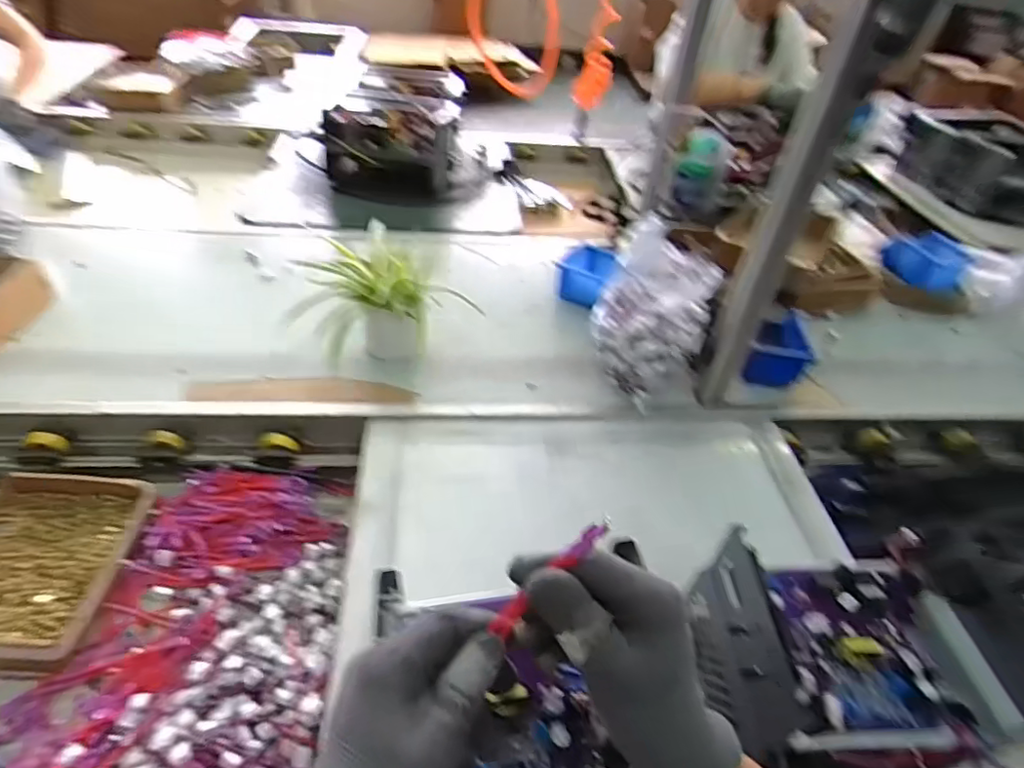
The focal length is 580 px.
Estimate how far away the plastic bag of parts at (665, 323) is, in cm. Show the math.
Endpoints: (701, 255), (634, 404)
Actual size ≈ 24.2 cm
Size in the image = √((701 - 634)² + (404 - 255)²) = 163 px
Distance from the camera = focal length · actual size / size in the image = 580 · 24.2 / 163 = 86.1 cm
